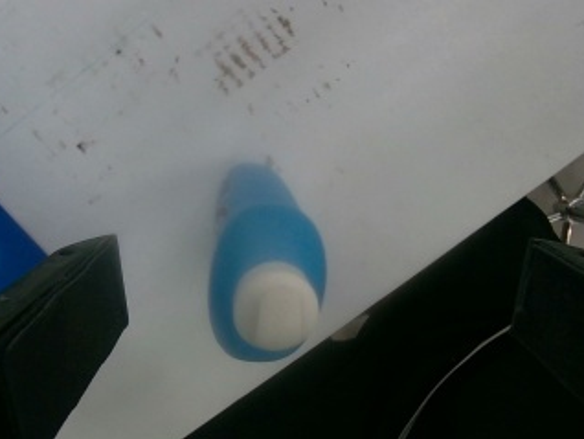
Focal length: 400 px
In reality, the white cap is 3.2 cm wide.
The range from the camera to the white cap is 15.6 cm.
